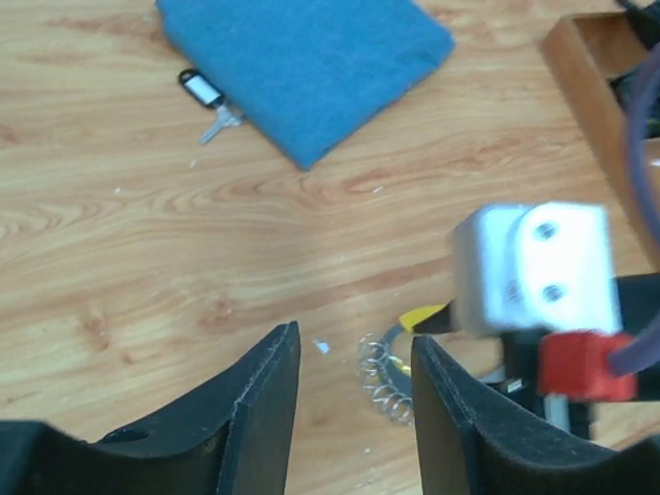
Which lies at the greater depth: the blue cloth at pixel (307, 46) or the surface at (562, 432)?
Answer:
blue cloth at pixel (307, 46)
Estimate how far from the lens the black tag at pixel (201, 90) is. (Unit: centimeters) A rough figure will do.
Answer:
49
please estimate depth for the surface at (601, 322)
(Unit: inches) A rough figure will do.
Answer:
6
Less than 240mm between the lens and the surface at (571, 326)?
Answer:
Yes
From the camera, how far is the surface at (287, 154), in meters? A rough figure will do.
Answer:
0.48
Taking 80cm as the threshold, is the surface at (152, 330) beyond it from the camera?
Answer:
No
